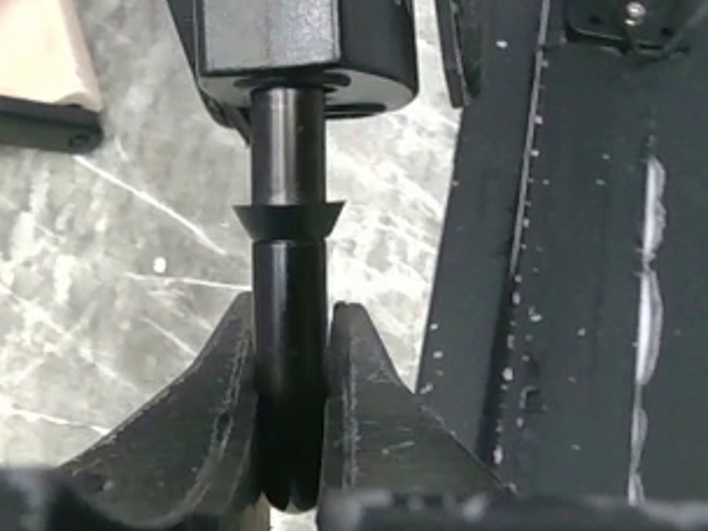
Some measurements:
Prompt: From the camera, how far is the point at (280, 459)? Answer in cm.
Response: ~9 cm

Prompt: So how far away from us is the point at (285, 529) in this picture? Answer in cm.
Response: ~4 cm

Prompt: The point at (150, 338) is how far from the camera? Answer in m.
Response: ~0.44 m

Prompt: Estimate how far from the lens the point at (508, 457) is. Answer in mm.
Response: ~418 mm

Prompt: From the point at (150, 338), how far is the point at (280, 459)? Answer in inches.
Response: ~14 in

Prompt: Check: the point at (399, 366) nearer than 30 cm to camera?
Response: No

